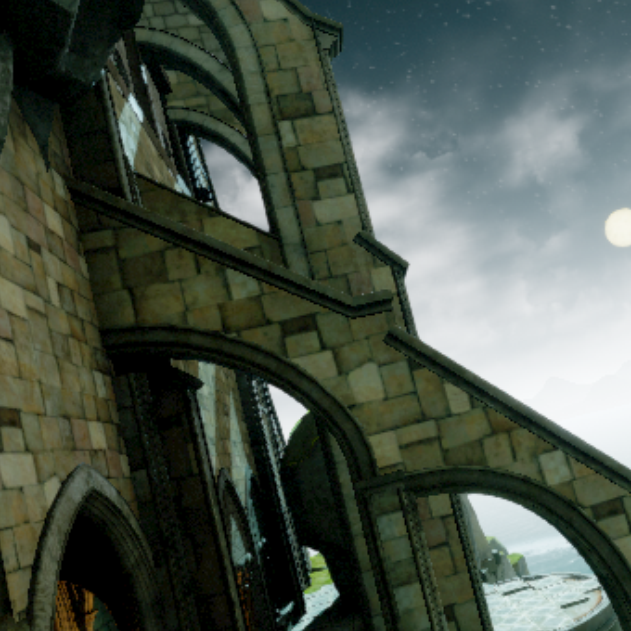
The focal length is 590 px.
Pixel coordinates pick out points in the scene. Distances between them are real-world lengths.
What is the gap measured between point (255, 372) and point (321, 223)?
19.5ft

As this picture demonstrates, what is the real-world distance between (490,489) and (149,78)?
20331 millimetres

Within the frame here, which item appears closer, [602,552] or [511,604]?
[602,552]

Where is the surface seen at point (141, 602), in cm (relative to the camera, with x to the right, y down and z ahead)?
(-245, 420, 884)

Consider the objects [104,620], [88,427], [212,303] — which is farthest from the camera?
[104,620]

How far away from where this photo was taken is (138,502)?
940 cm

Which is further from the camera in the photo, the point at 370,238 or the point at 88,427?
the point at 370,238

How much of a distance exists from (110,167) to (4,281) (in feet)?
13.1

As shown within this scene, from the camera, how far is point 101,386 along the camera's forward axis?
30.8 ft

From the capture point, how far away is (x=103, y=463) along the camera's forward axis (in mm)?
8627

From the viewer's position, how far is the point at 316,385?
31.5 feet

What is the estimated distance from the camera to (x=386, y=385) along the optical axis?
31.4ft

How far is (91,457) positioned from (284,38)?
11746mm

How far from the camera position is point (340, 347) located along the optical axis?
975cm

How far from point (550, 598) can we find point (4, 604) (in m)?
13.9

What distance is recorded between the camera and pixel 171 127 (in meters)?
25.1

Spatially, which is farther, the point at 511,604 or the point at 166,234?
the point at 511,604

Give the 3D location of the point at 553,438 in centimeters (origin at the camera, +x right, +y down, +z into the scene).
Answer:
(396, 205, 917)

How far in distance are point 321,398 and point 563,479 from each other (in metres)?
4.20

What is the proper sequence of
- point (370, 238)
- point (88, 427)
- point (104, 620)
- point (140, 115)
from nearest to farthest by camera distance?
point (88, 427), point (370, 238), point (104, 620), point (140, 115)

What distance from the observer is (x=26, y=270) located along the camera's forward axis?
8.13 m

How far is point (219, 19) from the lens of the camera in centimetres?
1604

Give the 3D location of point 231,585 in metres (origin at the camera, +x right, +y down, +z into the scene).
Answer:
(-1.26, 4.21, 9.19)
